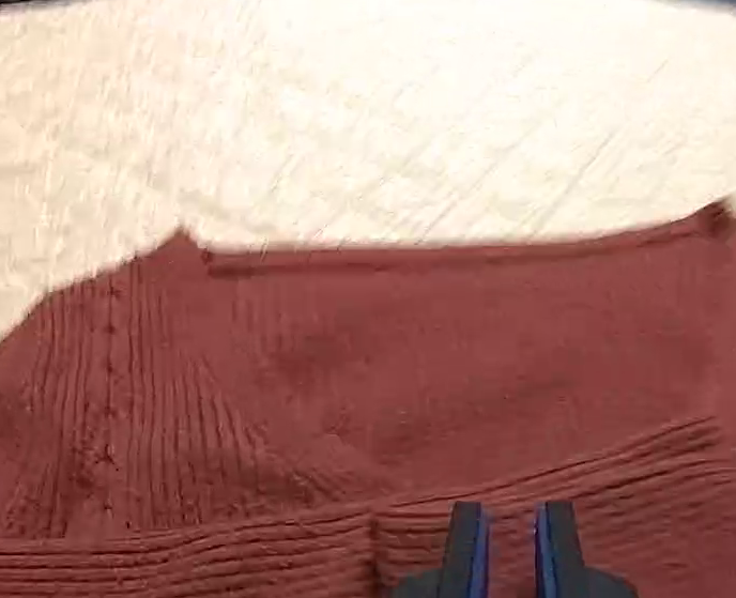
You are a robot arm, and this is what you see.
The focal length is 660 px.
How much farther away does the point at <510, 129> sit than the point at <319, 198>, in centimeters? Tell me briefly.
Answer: About 3.8 centimeters.
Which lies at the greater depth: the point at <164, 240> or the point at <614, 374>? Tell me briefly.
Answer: the point at <164, 240>
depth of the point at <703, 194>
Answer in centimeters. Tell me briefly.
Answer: About 25.5 centimeters.
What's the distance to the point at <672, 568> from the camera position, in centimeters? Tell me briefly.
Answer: Somewhere near 13.2 centimeters.
